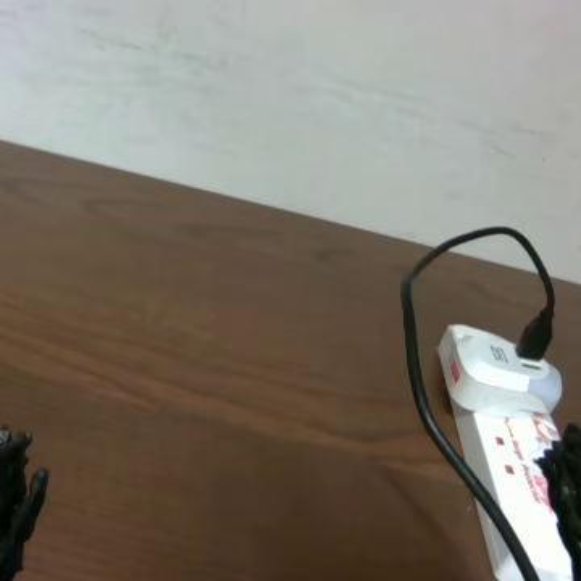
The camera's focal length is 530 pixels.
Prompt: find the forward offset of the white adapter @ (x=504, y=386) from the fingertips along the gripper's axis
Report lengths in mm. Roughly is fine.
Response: 199 millimeters

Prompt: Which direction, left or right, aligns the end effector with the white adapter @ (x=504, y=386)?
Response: right

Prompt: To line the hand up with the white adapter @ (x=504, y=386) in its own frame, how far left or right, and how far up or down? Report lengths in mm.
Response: 139 millimeters to the right / 119 millimeters down

